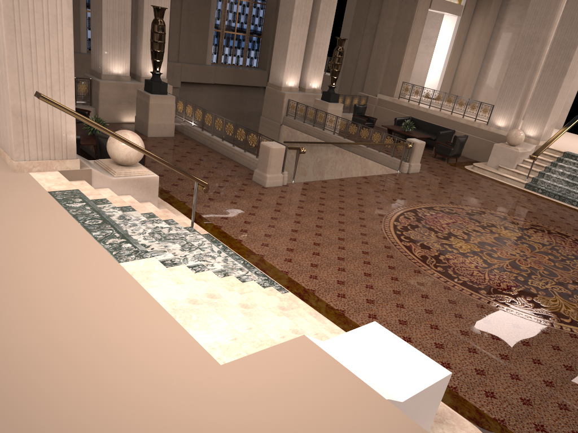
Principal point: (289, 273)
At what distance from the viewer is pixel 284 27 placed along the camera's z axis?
49.9ft

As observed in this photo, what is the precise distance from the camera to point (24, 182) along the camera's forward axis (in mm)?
5506

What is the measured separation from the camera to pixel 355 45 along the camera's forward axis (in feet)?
63.3

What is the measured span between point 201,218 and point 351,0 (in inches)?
596

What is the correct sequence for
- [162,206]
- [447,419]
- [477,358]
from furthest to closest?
[162,206] → [477,358] → [447,419]

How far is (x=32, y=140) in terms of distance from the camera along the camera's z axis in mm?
5707

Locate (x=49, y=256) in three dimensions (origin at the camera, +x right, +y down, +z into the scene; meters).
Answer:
(-2.02, -0.15, 4.19)

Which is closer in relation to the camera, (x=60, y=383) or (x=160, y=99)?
(x=60, y=383)

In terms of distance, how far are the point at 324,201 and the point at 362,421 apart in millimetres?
7139

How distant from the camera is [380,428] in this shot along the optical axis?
303 centimetres

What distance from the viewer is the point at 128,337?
3.40 meters

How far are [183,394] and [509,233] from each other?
8.84 m

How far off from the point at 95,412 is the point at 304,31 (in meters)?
15.1

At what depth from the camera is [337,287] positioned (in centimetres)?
668

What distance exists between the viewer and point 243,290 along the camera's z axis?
16.4 feet

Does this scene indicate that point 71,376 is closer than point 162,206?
Yes

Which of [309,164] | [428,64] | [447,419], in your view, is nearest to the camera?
[447,419]

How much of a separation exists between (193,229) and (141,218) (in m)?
1.06

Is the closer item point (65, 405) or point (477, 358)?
point (65, 405)

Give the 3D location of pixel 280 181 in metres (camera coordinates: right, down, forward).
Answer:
(-0.18, -1.88, 10.14)

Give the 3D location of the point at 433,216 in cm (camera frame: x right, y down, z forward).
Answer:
(294, -116, 1014)

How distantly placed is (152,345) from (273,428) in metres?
1.05

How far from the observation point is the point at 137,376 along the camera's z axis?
3.07 m
